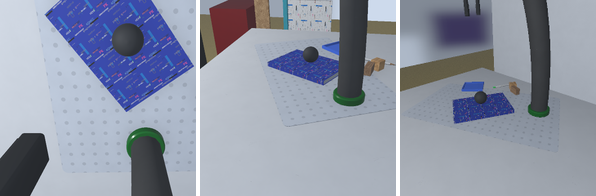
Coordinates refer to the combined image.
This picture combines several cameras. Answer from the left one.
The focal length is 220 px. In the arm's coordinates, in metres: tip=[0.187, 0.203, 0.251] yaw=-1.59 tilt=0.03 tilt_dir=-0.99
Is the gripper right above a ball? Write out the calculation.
Ball: at (127, 39)
Going straight down, the gripper lands at: (128, 41)
Gap right in the image ≈ -0.002 m
Gap up in the image ≈ 0.003 m
Image right, in the arm's axes = (cos(yaw), sin(yaw)) = (cos(-1.59), sin(-1.59)) = (-0.019, -1.000)
Image up, in the arm's axes = (-sin(yaw), cos(yaw)) = (1.000, -0.019)
Move = gap right × image right + gap up × image up = -0.002 × (-0.019, -1.000) + 0.003 × (1.000, -0.019) = (0.003, 0.002) m
New position = tip + move = (0.187, 0.203) + (0.003, 0.002) = (0.190, 0.205) m
Length of the move = √(0.003² + 0.002²) = 0.004 m
Lined up (within 0.02 m)? 0.004 < 0.02, so yes
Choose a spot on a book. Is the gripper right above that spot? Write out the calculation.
Book: at (99, 54)
Going straight down, the gripper lands at: (128, 41)
Gap right in the image ≈ -0.056 m
Gap up in the image ≈ -0.031 m
Image right, in the arm's axes = (cos(yaw), sin(yaw)) = (cos(-1.59), sin(-1.59)) = (-0.019, -1.000)
Image up, in the arm's axes = (-sin(yaw), cos(yaw)) = (1.000, -0.019)
Move = gap right × image right + gap up × image up = -0.056 × (-0.019, -1.000) + (-0.031) × (1.000, -0.019) = (-0.030, 0.057) m
New position = tip + move = (0.187, 0.203) + (-0.030, 0.057) = (0.157, 0.260) m
Length of the move = √((-0.030)² + 0.057²) = 0.064 m
Lined up (within 0.02 m)? 0.064 ≥ 0.02, so no
